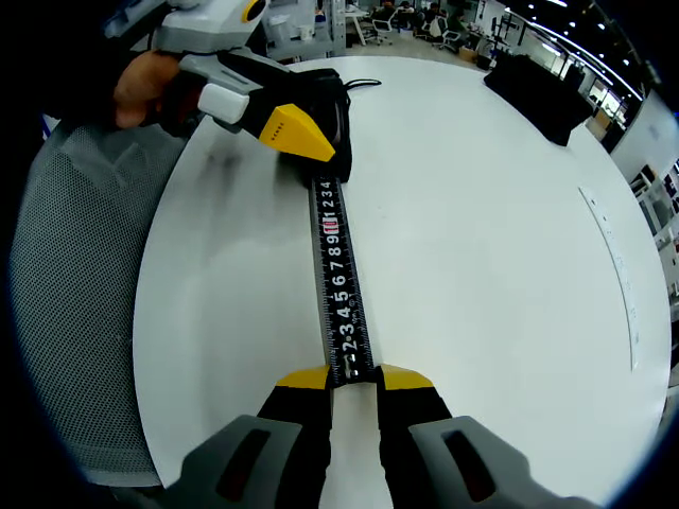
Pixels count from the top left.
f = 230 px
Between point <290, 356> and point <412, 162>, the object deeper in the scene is point <412, 162>.
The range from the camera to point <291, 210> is 173 mm.
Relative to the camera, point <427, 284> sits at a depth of 145 mm.
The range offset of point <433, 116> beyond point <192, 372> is 109 mm.
